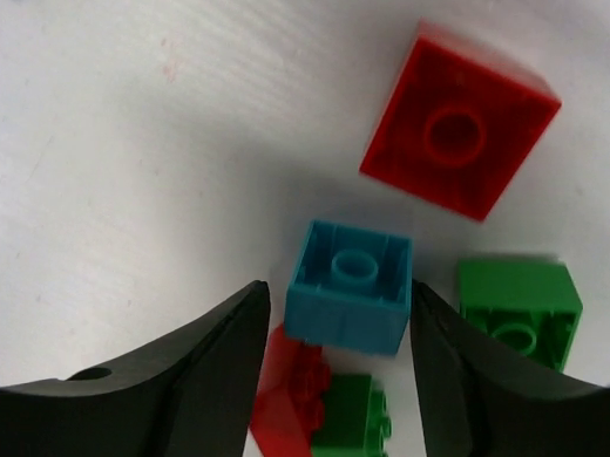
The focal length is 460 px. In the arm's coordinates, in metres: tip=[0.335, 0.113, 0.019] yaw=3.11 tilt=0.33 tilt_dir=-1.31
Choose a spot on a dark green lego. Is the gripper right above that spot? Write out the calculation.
Dark green lego: at (523, 301)
Going straight down, the gripper lands at: (338, 292)
Offset right in the picture ≈ 0.053 m
Offset up in the picture ≈ 0.016 m
Picture right, in the arm's axes = (cos(yaw), sin(yaw)) = (cos(3.11), sin(3.11)) = (-1.000, 0.032)
Picture up, in the arm's axes = (-sin(yaw), cos(yaw)) = (-0.032, -1.000)
Move = offset right × picture right + offset up × picture up = 0.053 × (-1.000, 0.032) + 0.016 × (-0.032, -1.000) = (-0.054, -0.014) m
Goal = tip + move = (0.335, 0.113) + (-0.054, -0.014) = (0.281, 0.099) m
Distance to move = √((-0.054)² + (-0.014)²) = 0.056 m
Lined up (within 0.02 m)? 0.056 ≥ 0.02, so no
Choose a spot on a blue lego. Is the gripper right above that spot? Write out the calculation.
Blue lego: at (351, 286)
Going straight down, the gripper lands at: (338, 292)
Offset right in the picture ≈ 0.007 m
Offset up in the picture ≈ 0.020 m
Picture right, in the arm's axes = (cos(yaw), sin(yaw)) = (cos(3.11), sin(3.11)) = (-1.000, 0.032)
Picture up, in the arm's axes = (-sin(yaw), cos(yaw)) = (-0.032, -1.000)
Move = offset right × picture right + offset up × picture up = 0.007 × (-1.000, 0.032) + 0.020 × (-0.032, -1.000) = (-0.008, -0.020) m
Goal = tip + move = (0.335, 0.113) + (-0.008, -0.020) = (0.327, 0.093) m
Distance to move = √((-0.008)² + (-0.020)²) = 0.022 m
Lined up (within 0.02 m)? 0.022 ≥ 0.02, so no
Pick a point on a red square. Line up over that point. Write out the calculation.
Red square: at (468, 111)
Going straight down, the gripper lands at: (338, 292)
Offset right in the picture ≈ 0.031 m
Offset up in the picture ≈ 0.067 m
Picture right, in the arm's axes = (cos(yaw), sin(yaw)) = (cos(3.11), sin(3.11)) = (-1.000, 0.032)
Picture up, in the arm's axes = (-sin(yaw), cos(yaw)) = (-0.032, -1.000)
Move = offset right × picture right + offset up × picture up = 0.031 × (-1.000, 0.032) + 0.067 × (-0.032, -1.000) = (-0.033, -0.066) m
Goal = tip + move = (0.335, 0.113) + (-0.033, -0.066) = (0.302, 0.047) m
Distance to move = √((-0.033)² + (-0.066)²) = 0.074 m
Already lined up (within 0.02 m)? 0.074 ≥ 0.02, so no
